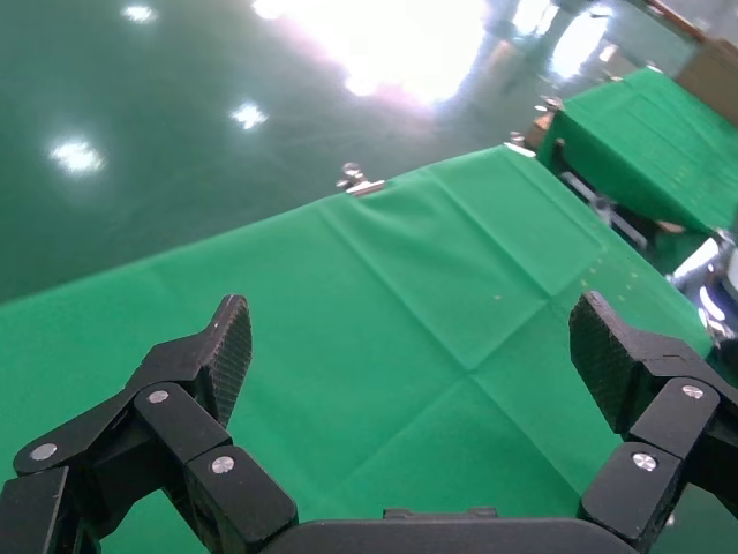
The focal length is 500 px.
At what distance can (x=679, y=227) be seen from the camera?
4.855ft

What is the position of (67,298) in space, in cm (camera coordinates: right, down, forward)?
(-31.2, 2.2, 52.2)

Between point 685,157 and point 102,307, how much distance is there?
1.878m

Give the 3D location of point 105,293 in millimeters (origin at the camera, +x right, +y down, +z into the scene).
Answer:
(-282, 18, 541)

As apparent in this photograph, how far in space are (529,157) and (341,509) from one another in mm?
929

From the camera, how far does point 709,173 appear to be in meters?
1.711

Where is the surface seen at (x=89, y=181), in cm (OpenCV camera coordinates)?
(-33.7, -11.5, 61.0)

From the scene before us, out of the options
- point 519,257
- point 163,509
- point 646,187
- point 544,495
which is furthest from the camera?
point 646,187

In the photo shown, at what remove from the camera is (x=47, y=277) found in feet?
1.732

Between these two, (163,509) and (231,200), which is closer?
(163,509)

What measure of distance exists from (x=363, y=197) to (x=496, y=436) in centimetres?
41.3

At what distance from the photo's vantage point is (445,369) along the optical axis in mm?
679

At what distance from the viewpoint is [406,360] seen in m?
0.661

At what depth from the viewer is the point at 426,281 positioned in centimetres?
76.6

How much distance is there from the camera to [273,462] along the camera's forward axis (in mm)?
515

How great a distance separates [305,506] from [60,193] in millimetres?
447

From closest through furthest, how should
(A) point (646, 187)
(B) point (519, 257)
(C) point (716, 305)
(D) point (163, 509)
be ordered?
(D) point (163, 509), (B) point (519, 257), (A) point (646, 187), (C) point (716, 305)

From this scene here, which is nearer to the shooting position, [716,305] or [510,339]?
[510,339]

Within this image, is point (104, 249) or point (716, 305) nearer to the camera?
point (104, 249)

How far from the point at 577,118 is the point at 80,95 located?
1.395 m

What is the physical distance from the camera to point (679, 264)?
152.9 centimetres

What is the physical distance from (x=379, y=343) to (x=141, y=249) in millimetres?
313

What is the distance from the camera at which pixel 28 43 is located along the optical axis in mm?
691
